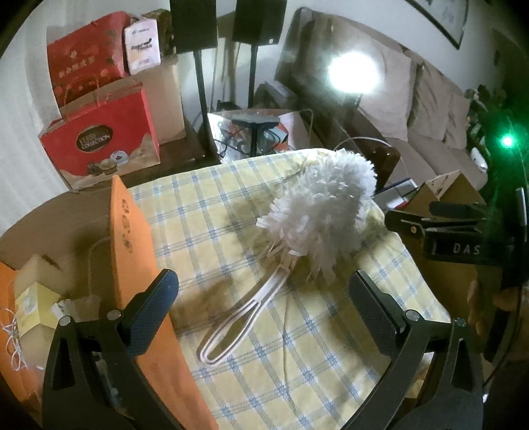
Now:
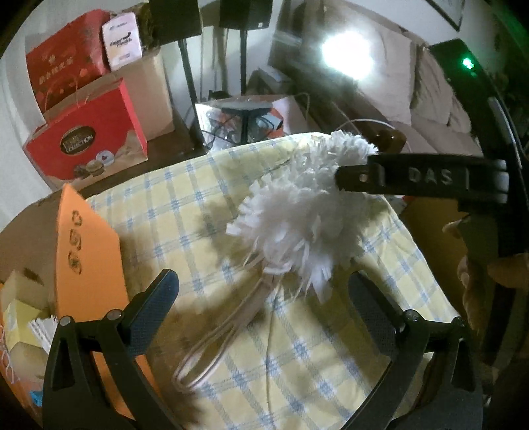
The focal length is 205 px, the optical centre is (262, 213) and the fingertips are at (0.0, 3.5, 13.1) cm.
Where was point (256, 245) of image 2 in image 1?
[281, 234]
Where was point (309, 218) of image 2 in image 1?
[322, 216]
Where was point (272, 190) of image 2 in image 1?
[294, 195]
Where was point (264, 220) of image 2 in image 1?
[287, 216]
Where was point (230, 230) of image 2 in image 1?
[259, 223]
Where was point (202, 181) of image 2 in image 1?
[226, 185]
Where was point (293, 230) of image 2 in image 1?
[310, 224]
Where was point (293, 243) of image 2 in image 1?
[310, 234]
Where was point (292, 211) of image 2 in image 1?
[310, 210]
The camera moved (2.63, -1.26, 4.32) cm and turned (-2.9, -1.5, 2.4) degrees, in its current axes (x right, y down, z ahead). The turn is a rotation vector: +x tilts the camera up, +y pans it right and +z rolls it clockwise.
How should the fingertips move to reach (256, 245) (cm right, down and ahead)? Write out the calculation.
In image 1: (281, 234)
Lens distortion: small
Without the rotation = (281, 234) rotated by (2.9, 1.5, -2.4) degrees = (287, 223)
Shift in x = 287 − 256 = 31 px
Pixels from centre = 287 − 262 = 25 px
Depth = (focal length × move right − pixels from centre × move ahead) ÷ shift = (205 × 2.63 − 25 × 4.32) ÷ 31 = (539.15 − 108) ÷ 31 = 431.15 ÷ 31 = 13.9 cm
Right of the camera = (x − centre x) × depth ÷ focal length = (256 − 262) × 13.9 ÷ 205 = -0.4 cm
Down from the camera = (y − centre y) × depth ÷ focal length = (245 − 213) × 13.9 ÷ 205 = 2.2 cm
Offset = (right, down, depth) − fingertips = (-0.4, 2.2, 13.9) − (0.0, 3.5, 13.1) = (-0.4, -1.3, 0.8) cm
Would the fingertips close on that exact spot? maybe
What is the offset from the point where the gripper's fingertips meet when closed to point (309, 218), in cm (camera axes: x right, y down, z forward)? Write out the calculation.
In image 1: (322, 216)
Lens distortion: small
Without the rotation = (322, 216) rotated by (2.9, 1.5, -2.4) degrees = (328, 203)
Shift in x = 328 − 309 = 19 px
Pixels from centre = 328 − 262 = 66 px
Depth = (focal length × move right − pixels from centre × move ahead) ÷ shift = (205 × 2.63 − 66 × 4.32) ÷ 19 = (539.15 − 285.12) ÷ 19 = 254.03 ÷ 19 = 13.4 cm
Right of the camera = (x − centre x) × depth ÷ focal length = (309 − 262) × 13.4 ÷ 205 = 3.1 cm
Down from the camera = (y − centre y) × depth ÷ focal length = (218 − 213) × 13.4 ÷ 205 = 0.3 cm
Offset = (right, down, depth) − fingertips = (3.1, 0.3, 13.4) − (0.0, 3.5, 13.1) = (3.1, -3.2, 0.3) cm
Would the fingertips close on that exact spot? no
